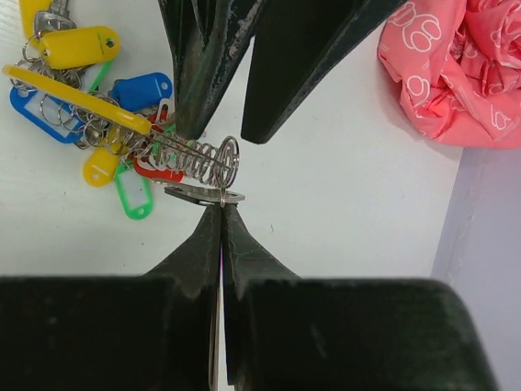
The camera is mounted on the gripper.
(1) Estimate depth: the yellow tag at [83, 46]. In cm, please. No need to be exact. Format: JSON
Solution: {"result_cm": 22}
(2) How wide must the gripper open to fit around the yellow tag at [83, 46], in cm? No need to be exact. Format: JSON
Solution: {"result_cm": 2}
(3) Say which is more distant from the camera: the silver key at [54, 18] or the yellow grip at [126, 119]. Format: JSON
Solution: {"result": "silver key"}
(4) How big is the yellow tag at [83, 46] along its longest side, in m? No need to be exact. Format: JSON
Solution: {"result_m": 0.05}
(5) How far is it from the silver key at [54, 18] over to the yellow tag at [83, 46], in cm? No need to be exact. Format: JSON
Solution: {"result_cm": 2}
